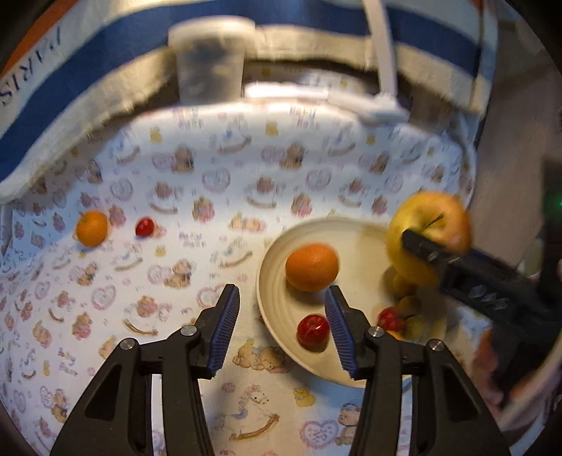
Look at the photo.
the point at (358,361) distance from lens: 61mm
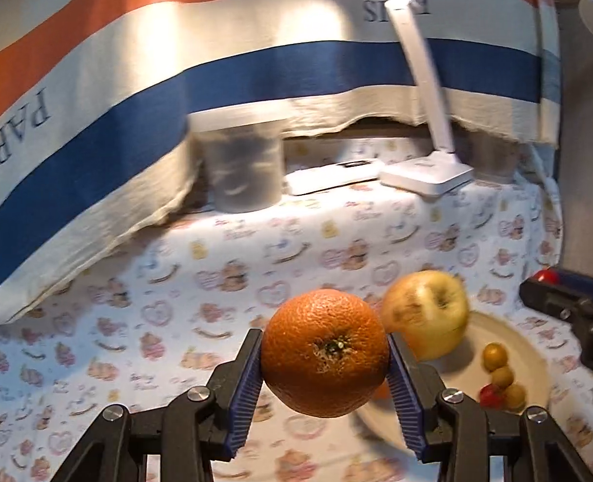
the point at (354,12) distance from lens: 288mm
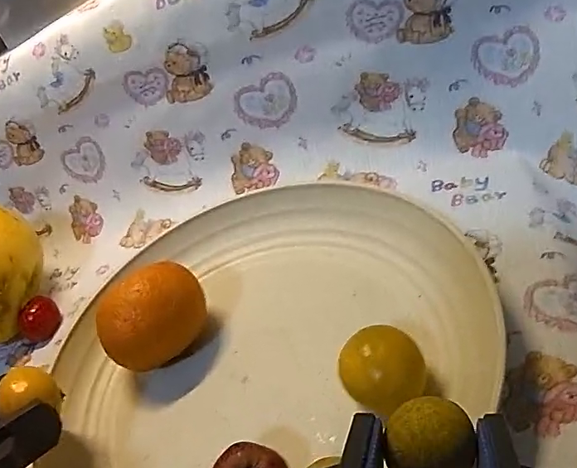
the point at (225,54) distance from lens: 266mm
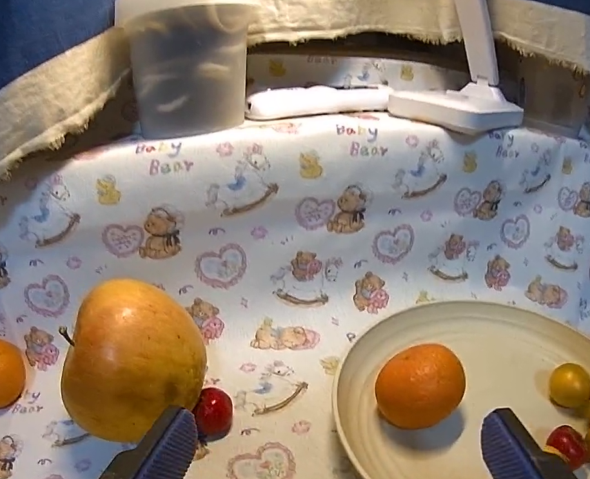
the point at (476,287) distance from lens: 332mm
